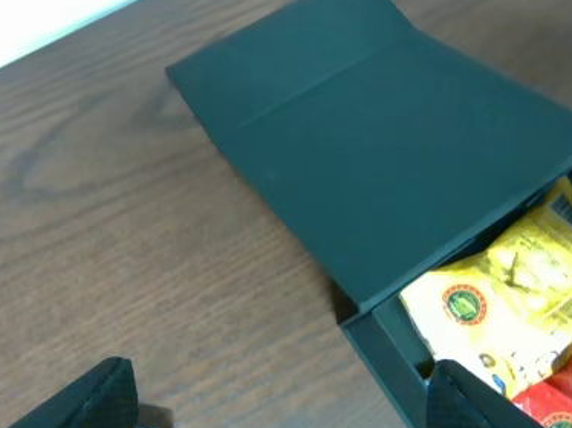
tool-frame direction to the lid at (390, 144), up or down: Down.
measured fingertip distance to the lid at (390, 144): 27 cm.
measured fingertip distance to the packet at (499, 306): 25 cm.
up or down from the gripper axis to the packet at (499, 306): Down.
